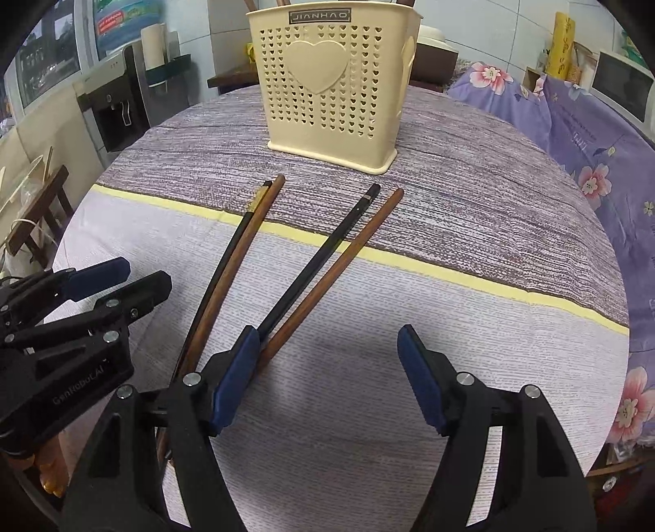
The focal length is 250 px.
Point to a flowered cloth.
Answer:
[594,164]

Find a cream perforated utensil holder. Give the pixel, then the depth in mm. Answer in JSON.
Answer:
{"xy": [332, 82], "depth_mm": 164}

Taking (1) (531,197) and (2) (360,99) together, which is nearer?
(2) (360,99)

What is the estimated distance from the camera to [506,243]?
6.75 inches

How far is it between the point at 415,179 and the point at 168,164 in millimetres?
282

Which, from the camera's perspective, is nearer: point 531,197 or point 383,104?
point 383,104

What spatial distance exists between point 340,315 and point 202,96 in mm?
1071

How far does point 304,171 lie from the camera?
22.1 cm

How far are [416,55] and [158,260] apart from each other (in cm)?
75.0

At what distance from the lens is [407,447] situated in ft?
0.31

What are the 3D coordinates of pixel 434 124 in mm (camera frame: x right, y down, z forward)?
(159, -208, 310)

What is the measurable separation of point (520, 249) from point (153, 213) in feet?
1.08

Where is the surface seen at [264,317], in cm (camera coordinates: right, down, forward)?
(-3.6, 3.0, 13.6)

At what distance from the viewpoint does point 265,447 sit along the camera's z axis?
0.09 metres

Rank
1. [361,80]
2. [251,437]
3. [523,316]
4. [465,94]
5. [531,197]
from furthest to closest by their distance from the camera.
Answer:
[465,94] > [531,197] > [361,80] > [523,316] > [251,437]

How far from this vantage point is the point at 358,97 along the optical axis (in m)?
0.17

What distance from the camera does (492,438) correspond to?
8.8cm

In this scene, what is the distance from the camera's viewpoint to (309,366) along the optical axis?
0.395ft

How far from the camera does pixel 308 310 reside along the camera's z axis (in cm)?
13.9
